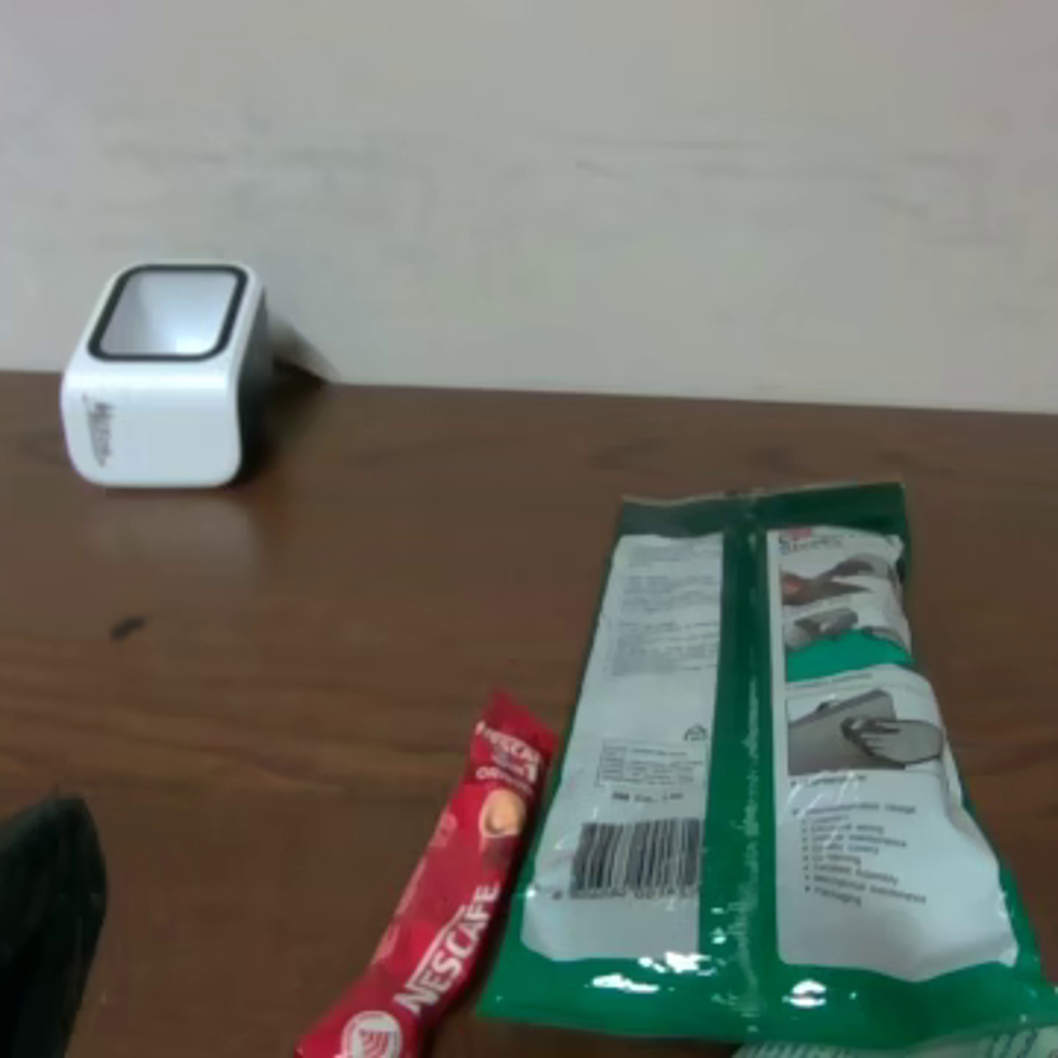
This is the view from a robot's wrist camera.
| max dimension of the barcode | 4 centimeters |
